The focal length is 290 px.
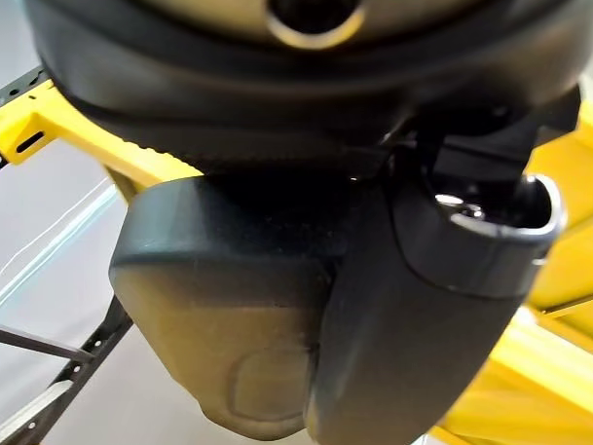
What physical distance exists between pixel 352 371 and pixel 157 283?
55 millimetres

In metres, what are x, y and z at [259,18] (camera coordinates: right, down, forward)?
(-0.005, -0.030, 0.045)

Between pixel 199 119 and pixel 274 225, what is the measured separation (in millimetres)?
30

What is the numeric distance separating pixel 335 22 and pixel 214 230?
2.04 inches

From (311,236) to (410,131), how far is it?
33 mm

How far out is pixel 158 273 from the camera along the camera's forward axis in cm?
7.6

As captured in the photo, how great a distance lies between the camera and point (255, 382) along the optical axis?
10.0 centimetres

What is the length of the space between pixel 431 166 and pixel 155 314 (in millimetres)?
80

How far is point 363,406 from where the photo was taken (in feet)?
0.260

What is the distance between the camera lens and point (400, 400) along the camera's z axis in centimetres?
7.5

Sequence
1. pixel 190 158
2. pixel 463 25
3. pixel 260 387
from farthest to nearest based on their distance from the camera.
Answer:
pixel 260 387 → pixel 190 158 → pixel 463 25

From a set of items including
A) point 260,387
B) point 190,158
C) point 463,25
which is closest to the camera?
point 463,25

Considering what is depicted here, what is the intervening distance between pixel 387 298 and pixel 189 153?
5.2cm

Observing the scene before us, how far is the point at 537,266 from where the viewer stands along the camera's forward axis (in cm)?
5.5

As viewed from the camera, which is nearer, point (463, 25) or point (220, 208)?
point (463, 25)

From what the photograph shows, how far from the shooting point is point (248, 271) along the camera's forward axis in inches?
2.90

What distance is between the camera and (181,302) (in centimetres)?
8.0

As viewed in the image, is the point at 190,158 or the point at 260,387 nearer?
the point at 190,158

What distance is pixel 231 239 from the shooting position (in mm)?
75

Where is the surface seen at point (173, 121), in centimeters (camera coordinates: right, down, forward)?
(-2.4, -1.9, 5.9)

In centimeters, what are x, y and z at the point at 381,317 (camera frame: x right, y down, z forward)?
(1.9, 2.1, 6.3)

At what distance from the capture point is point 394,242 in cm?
5.9
